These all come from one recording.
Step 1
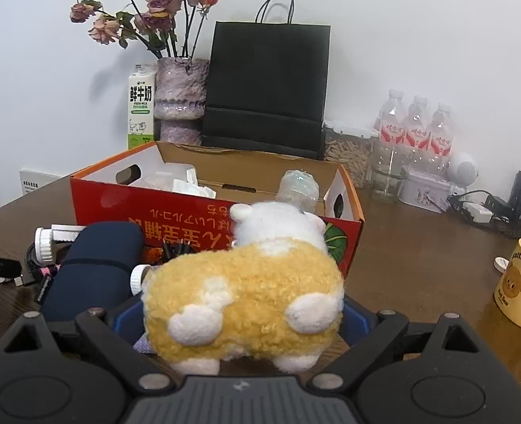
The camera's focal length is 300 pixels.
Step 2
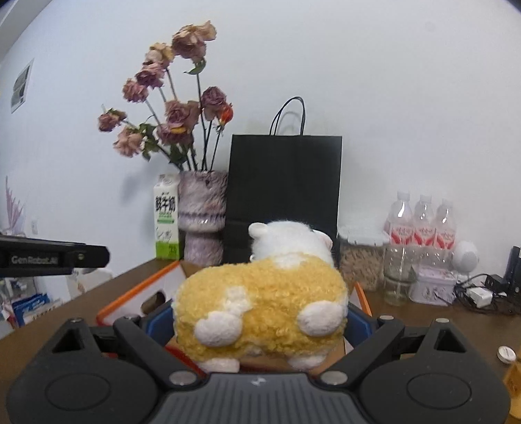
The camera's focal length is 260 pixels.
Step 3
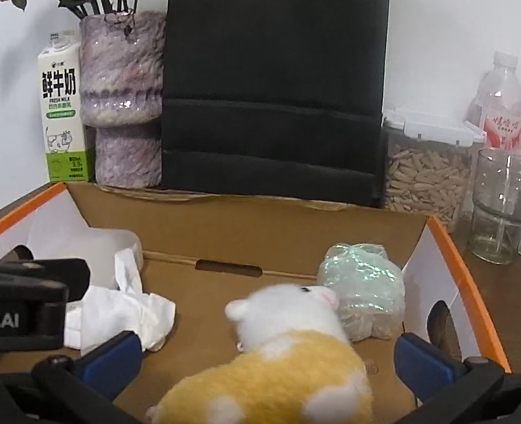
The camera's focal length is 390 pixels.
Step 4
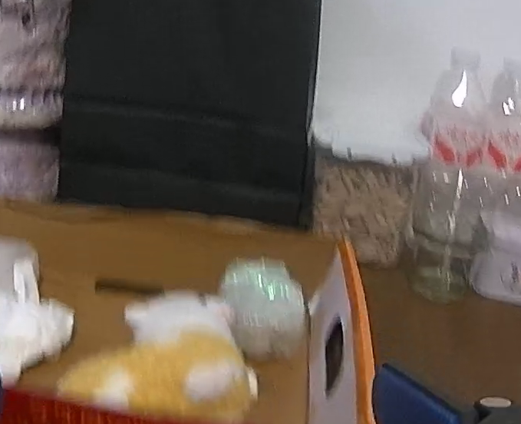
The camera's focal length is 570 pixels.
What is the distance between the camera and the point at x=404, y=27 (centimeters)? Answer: 60.1
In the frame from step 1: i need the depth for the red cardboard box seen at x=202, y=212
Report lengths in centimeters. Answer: 28.2
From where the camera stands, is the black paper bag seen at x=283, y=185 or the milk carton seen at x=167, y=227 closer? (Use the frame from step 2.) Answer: black paper bag
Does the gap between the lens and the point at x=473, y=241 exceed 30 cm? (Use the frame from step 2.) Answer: yes
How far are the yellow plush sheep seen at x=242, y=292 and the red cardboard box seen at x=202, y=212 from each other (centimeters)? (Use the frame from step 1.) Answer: 18.6
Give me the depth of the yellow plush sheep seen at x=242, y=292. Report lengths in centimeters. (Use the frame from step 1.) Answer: 10.5
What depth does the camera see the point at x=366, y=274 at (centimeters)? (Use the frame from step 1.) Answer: 31.3
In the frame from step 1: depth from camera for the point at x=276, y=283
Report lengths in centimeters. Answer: 10.7
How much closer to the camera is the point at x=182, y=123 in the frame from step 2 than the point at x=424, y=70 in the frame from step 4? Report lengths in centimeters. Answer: 10.9
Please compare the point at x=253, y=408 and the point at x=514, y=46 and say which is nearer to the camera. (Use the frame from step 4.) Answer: point at x=253, y=408
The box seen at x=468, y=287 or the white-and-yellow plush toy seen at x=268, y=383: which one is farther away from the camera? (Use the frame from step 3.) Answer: box
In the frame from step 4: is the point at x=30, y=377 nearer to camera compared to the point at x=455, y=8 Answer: yes
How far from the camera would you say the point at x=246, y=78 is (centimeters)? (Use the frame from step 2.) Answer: 65.7
